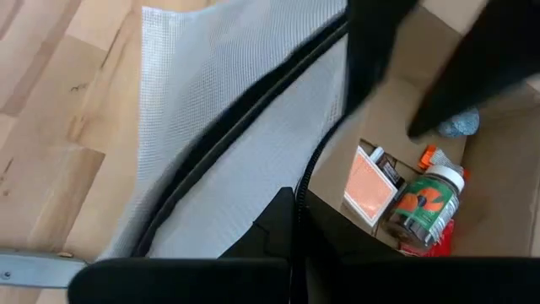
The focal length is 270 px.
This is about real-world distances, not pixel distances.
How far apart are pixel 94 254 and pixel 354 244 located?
1.007ft

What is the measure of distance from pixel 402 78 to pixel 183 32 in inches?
12.59

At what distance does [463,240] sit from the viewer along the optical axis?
397mm

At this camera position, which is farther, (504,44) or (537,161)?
(537,161)

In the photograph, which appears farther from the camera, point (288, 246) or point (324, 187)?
point (324, 187)

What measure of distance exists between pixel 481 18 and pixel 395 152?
0.980 feet

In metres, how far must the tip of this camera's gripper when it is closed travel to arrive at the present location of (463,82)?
0.09

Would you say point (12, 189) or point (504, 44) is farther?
point (12, 189)

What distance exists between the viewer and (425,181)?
0.37 metres

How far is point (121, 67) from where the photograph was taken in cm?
30.4

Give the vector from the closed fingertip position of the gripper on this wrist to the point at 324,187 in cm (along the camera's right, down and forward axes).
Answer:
(4.0, 1.3, 13.7)

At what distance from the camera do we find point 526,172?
1.178 ft

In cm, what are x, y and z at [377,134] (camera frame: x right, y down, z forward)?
(15.8, -2.6, 39.5)

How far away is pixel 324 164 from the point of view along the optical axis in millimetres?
250

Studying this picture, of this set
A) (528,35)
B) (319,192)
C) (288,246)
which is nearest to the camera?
(288,246)

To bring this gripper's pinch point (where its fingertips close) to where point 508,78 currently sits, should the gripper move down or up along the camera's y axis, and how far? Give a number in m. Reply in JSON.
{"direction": "up", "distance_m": 0.048}

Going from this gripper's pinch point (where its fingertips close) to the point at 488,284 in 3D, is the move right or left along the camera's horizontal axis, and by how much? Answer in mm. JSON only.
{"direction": "right", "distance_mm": 19}

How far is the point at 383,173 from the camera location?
1.258 feet

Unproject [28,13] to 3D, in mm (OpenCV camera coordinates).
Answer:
(-248, -143, 281)

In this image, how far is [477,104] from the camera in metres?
0.12

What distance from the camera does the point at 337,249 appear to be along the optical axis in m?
0.06

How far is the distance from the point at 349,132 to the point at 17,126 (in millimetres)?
327

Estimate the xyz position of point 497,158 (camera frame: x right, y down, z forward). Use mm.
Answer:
(337, 8, 399)

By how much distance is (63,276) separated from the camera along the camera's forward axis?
25.6 cm

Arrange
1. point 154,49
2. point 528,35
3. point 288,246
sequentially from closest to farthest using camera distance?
1. point 288,246
2. point 528,35
3. point 154,49

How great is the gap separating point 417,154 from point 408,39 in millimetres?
169

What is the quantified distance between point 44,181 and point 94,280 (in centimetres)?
31.3
